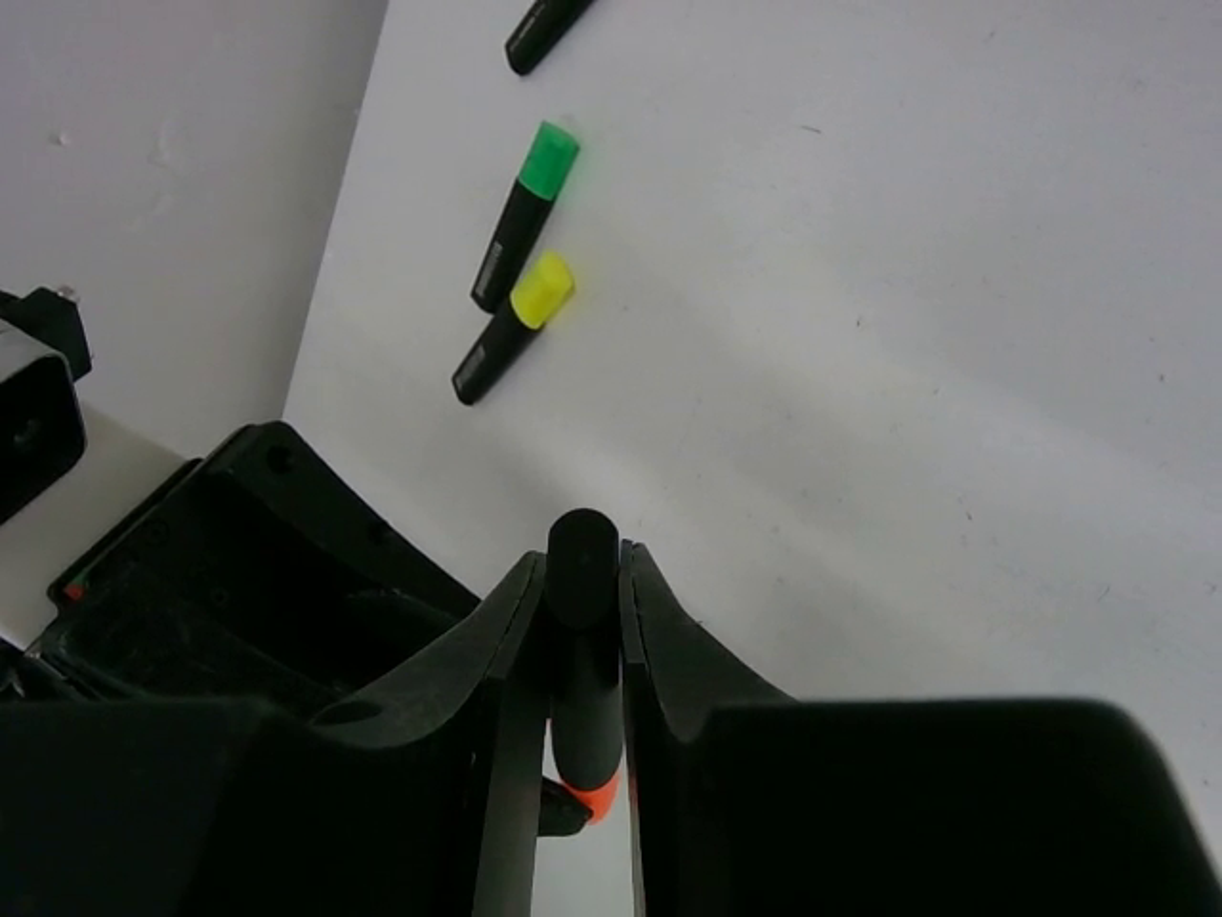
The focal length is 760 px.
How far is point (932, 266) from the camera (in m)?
0.26
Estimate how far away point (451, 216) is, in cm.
46.6
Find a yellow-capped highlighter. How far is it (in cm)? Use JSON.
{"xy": [545, 287], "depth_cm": 38.0}
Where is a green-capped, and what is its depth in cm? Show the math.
Pixel: (554, 151)
Edge pixels: (534, 193), (563, 130)
Size in pixels = √((563 - 534)² + (193 - 130)²) = 69 px
Real size ≈ 3.4 cm
Depth = focal length × real size / size in pixels = 760 × 3.4 / 69 = 37.4 cm
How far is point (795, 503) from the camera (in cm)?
29.4
